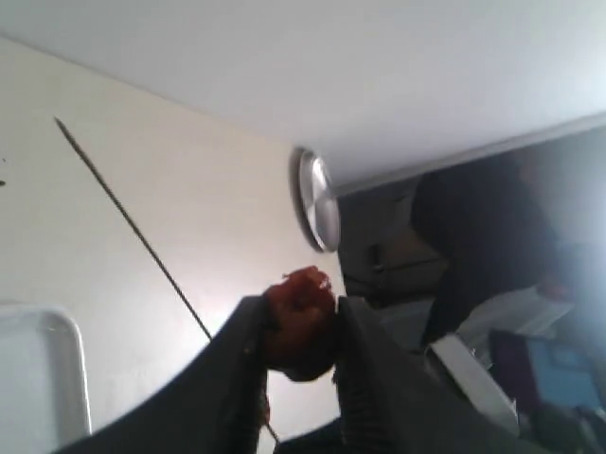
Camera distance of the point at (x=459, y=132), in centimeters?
110.9 cm
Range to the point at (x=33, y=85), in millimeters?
359 mm
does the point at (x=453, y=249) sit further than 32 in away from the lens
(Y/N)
Y
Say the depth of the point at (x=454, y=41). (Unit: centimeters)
55.9 cm
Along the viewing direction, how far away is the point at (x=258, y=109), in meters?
0.627 m
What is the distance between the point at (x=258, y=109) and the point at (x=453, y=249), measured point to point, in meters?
1.151 m
